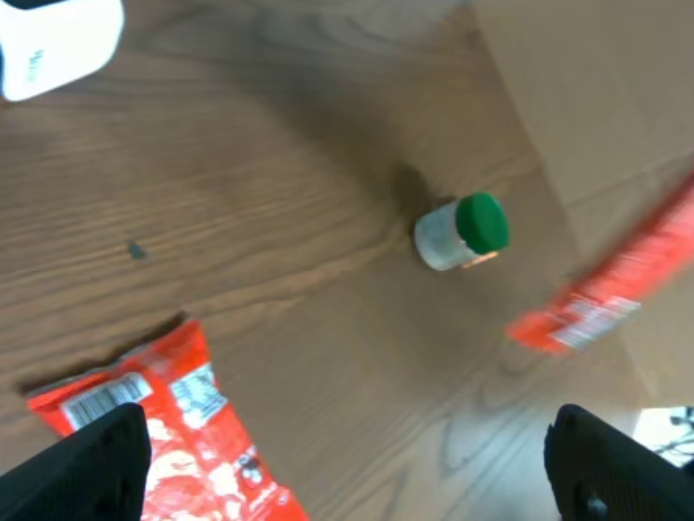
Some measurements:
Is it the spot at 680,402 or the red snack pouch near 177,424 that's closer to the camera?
the red snack pouch near 177,424

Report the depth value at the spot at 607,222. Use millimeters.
874 millimeters

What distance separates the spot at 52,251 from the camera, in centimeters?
31.6 centimeters

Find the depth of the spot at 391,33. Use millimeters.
688 millimeters

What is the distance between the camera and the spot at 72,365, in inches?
12.0 inches

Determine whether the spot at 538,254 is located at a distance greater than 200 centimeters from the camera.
nope

